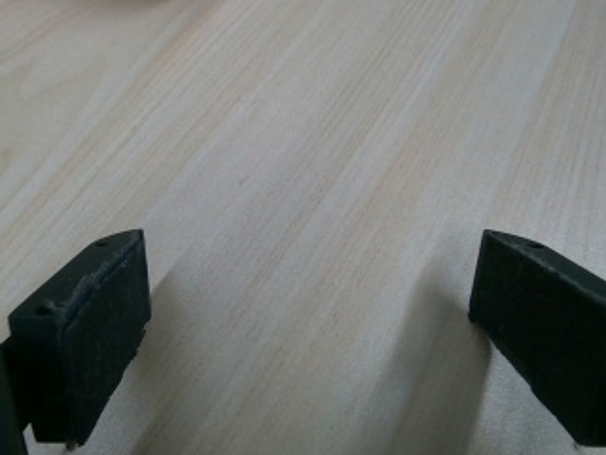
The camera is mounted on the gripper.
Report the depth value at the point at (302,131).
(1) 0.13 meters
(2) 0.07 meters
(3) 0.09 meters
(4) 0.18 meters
1
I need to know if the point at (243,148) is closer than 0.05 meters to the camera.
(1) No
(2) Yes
1
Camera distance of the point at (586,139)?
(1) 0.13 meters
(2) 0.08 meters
1
